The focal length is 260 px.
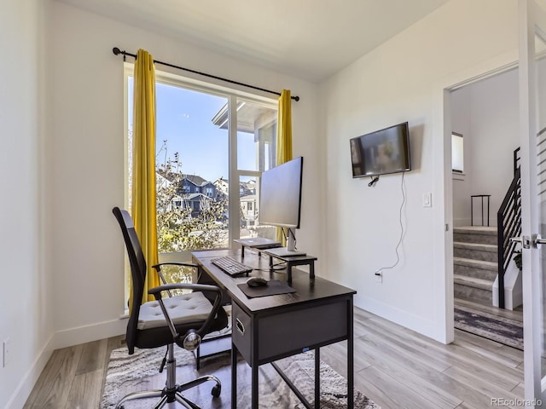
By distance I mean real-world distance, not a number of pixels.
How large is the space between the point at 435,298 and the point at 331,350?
3.31 ft

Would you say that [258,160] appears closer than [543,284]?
No

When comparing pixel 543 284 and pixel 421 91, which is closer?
pixel 543 284

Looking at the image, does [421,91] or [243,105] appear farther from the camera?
[243,105]

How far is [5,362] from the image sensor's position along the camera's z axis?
1347 millimetres

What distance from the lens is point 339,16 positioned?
2.31 m

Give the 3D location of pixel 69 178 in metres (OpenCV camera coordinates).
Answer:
(-1.71, -0.22, 2.20)

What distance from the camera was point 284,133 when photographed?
125 inches

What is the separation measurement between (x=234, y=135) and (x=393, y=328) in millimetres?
2597

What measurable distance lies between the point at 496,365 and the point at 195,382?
204 centimetres

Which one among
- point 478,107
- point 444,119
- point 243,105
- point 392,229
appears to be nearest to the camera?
point 444,119

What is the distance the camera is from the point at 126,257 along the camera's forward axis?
94.7 inches

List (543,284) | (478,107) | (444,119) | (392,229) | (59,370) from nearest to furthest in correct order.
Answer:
(543,284)
(59,370)
(444,119)
(392,229)
(478,107)

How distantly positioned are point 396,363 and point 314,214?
6.41 ft

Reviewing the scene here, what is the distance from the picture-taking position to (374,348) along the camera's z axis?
210 centimetres

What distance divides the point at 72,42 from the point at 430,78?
3.10 m

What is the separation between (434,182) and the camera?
7.44 ft

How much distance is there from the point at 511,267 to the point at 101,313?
14.0 ft

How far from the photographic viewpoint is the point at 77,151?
2.23 m

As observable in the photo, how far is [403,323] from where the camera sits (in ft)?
8.20

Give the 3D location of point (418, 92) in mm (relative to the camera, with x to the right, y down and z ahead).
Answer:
(1344, -1037, 2412)

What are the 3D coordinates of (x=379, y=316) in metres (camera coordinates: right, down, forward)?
(1.11, 1.17, 2.73)

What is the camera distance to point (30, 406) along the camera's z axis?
1490 millimetres
